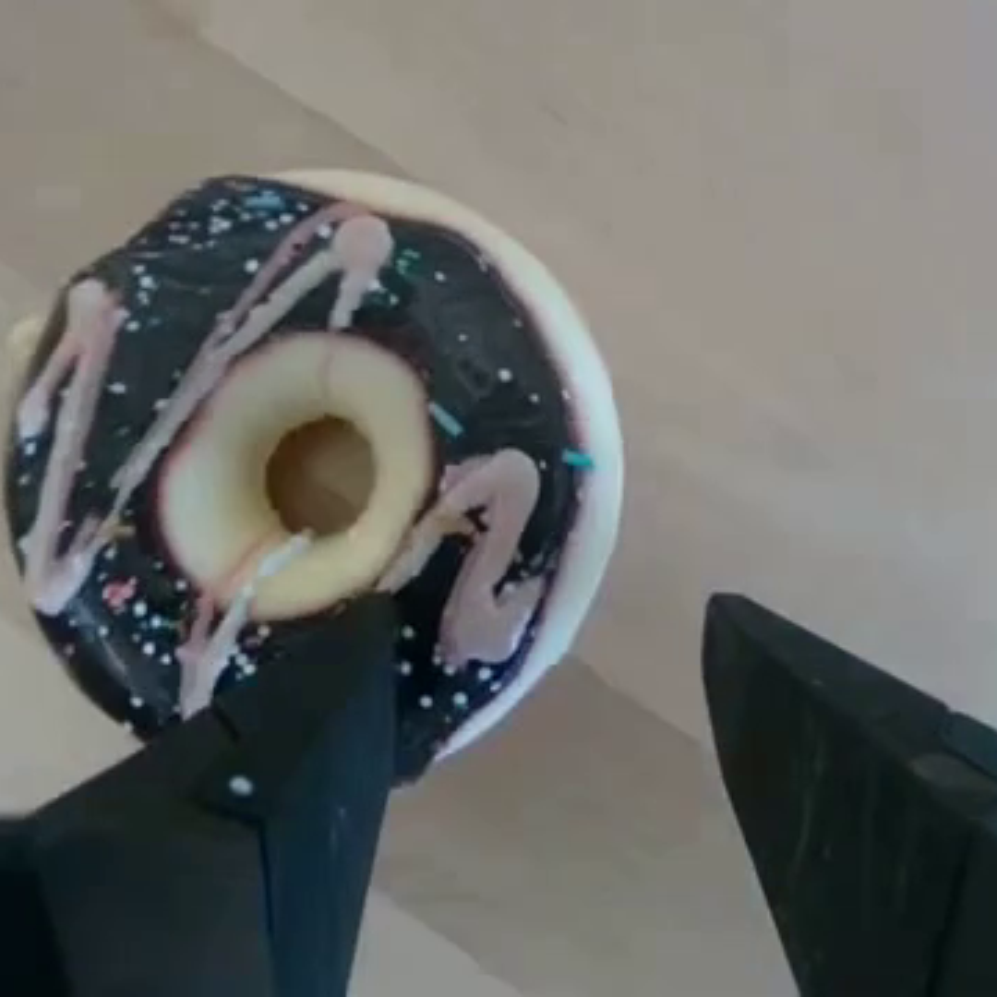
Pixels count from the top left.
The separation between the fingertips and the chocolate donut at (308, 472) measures 45 millimetres.
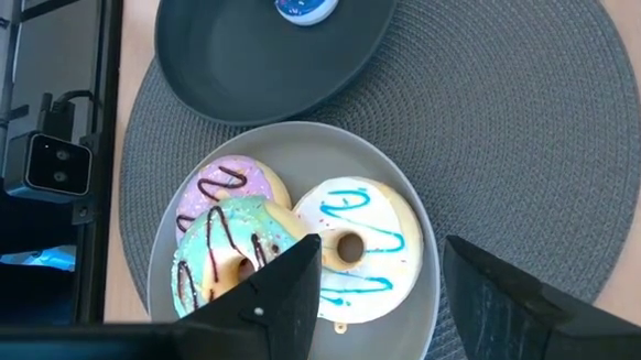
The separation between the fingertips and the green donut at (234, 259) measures 105 millimetres.
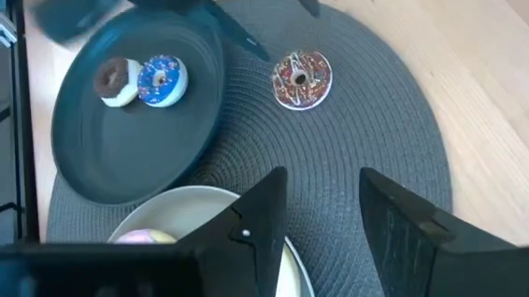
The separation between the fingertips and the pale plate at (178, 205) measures 178 millimetres.
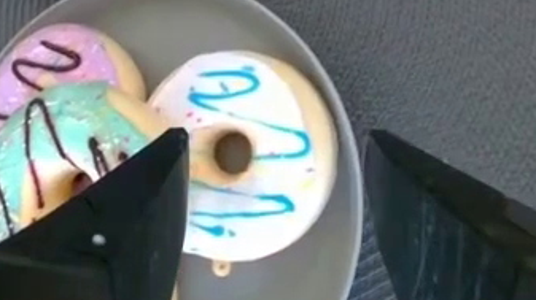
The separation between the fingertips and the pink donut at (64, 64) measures 145 millimetres.
